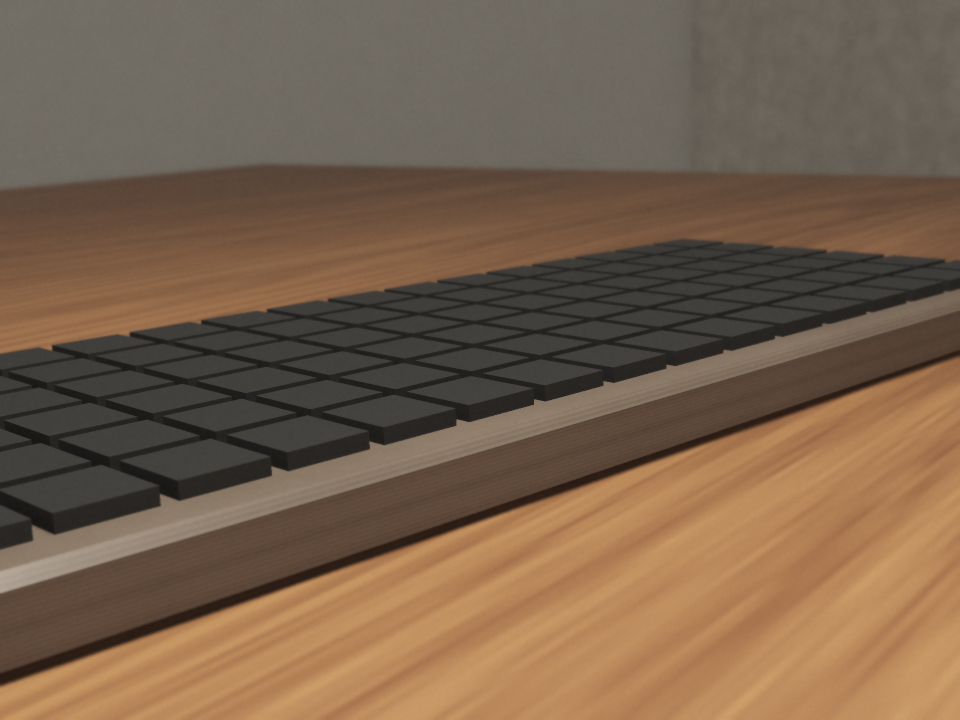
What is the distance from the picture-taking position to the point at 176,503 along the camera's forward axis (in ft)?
0.624

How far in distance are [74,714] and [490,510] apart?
8.4 centimetres

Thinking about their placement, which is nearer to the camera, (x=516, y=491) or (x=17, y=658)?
(x=17, y=658)

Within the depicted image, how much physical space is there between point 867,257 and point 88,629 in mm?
279

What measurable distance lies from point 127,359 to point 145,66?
354.2 centimetres

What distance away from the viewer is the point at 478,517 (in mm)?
223

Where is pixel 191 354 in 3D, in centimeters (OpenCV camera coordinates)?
(-6.0, -0.1, 28.0)

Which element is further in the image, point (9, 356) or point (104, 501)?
point (9, 356)

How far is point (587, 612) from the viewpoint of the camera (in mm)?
183

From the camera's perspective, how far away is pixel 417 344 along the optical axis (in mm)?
283

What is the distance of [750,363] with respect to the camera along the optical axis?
0.273 metres

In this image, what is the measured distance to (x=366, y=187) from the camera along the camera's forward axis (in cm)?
91.7

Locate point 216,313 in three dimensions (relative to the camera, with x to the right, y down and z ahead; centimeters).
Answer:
(-8.4, -1.5, 43.1)

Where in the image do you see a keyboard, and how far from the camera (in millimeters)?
(407, 416), 223 millimeters

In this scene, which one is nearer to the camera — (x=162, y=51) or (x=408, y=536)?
(x=408, y=536)

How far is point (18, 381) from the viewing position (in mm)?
259

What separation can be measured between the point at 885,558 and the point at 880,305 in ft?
0.442

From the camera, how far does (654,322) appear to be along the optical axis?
0.300 metres
